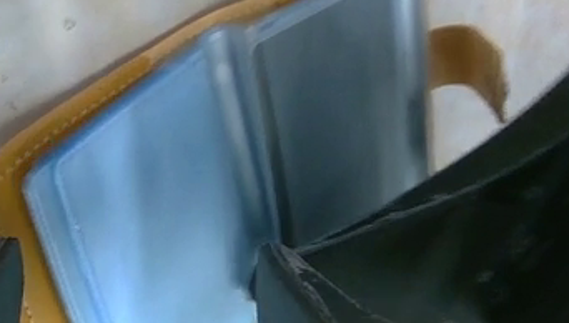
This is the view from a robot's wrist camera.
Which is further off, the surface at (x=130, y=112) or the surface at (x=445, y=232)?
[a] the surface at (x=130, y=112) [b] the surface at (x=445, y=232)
[b] the surface at (x=445, y=232)
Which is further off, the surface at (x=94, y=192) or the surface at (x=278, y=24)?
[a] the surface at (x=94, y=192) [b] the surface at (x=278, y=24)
[b] the surface at (x=278, y=24)
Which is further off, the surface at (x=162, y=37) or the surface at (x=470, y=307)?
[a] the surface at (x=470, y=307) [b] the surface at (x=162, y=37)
[a] the surface at (x=470, y=307)
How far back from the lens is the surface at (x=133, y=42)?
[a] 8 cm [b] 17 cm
[b] 17 cm
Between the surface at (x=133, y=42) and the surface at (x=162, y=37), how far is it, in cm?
1 cm.
